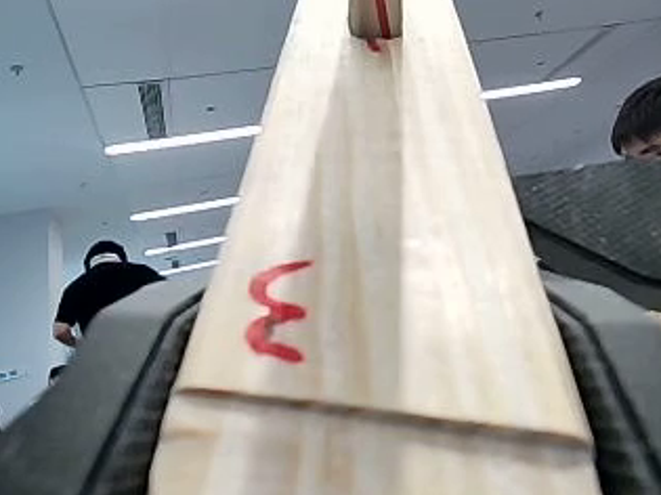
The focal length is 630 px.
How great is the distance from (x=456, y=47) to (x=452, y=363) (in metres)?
0.069

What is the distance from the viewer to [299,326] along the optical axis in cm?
6.8

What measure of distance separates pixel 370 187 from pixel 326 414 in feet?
0.116

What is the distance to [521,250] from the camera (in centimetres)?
7.5

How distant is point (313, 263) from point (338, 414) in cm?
2.0

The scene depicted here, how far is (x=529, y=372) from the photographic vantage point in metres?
0.063

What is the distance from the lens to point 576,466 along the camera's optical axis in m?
0.059

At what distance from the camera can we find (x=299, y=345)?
6.6cm

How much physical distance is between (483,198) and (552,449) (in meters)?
0.036

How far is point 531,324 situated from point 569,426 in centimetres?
1.1

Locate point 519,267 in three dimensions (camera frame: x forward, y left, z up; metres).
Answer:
(0.073, -0.022, -0.002)

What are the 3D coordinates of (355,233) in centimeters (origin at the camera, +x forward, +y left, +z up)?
(7.8, -0.3, 0.2)

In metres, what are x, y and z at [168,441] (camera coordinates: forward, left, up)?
(0.059, 0.015, -0.018)

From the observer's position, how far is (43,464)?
0.055 meters

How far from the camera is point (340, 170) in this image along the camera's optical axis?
0.089 m

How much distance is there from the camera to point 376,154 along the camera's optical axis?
9.1cm

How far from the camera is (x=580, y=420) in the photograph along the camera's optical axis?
0.201 feet
